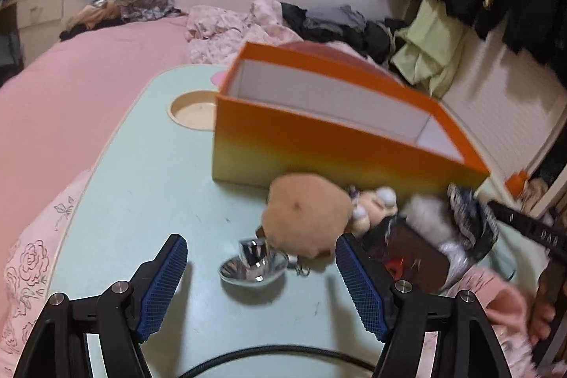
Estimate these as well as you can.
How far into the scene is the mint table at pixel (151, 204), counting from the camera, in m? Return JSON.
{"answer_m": 0.151}
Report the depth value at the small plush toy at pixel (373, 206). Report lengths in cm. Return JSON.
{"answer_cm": 14.9}
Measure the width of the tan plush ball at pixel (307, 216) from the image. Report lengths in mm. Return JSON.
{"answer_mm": 49}
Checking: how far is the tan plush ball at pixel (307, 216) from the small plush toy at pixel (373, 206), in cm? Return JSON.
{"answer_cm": 5.2}
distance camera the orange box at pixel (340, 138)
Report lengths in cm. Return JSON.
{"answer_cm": 13.8}
